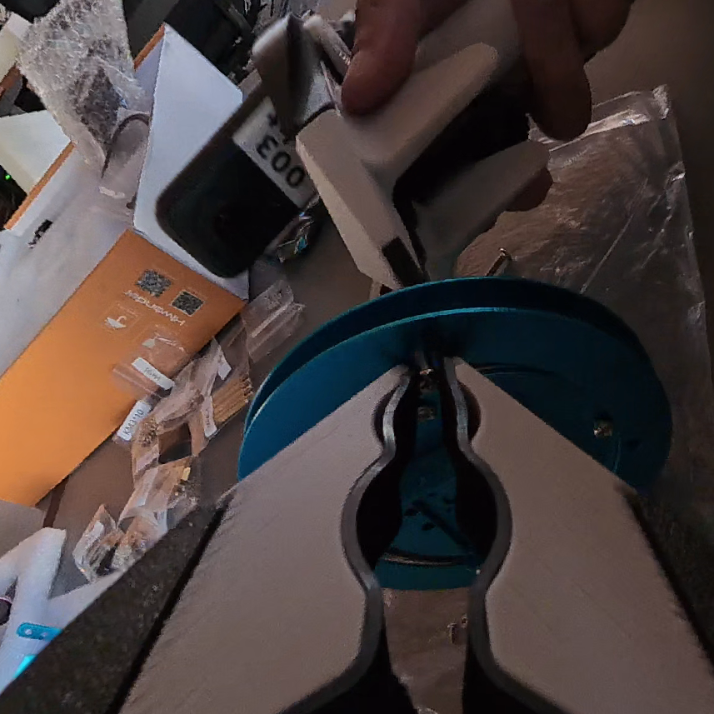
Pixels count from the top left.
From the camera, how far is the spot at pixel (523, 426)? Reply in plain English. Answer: I'd say 10.8 centimeters.
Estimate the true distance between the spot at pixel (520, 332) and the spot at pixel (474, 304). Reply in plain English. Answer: Approximately 1.2 centimeters.
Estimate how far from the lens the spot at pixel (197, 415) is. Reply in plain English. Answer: Around 45.1 centimeters.
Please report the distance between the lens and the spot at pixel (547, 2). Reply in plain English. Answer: About 21.3 centimeters.
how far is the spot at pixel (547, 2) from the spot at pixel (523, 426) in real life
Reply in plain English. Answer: Roughly 16.2 centimeters in a straight line.
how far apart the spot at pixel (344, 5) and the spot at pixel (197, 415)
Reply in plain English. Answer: Straight line: 42.1 centimeters.
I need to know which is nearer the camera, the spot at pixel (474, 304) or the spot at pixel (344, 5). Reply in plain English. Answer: The spot at pixel (474, 304) is closest.
